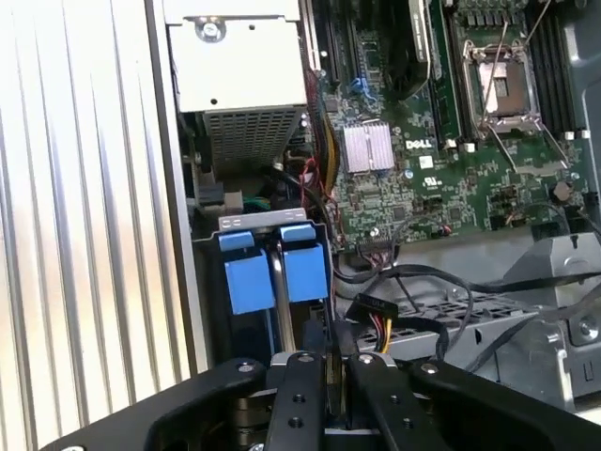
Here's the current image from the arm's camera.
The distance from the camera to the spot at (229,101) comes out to 18.0cm.
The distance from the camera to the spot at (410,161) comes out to 35.6cm.
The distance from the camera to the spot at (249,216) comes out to 18.8cm.
